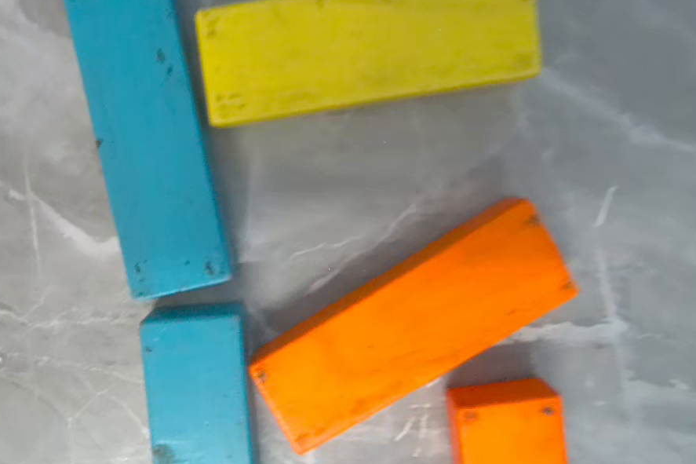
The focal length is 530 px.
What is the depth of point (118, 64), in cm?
14.5
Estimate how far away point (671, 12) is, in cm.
15.1
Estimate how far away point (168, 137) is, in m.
0.15
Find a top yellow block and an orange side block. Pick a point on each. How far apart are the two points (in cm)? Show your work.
Top yellow block: at (439, 30), depth ~ 14.1 cm
Orange side block: at (507, 419), depth ~ 15.0 cm
Gap in the image plane ~ 10.2 cm
Depth gap = 15.0 - 14.1 = 0.9 cm
Straight-line distance = sqrt(gap in the image plane**2 + depth gap**2) = sqrt(10.2**2 + 0.9**2) = 10.2 cm
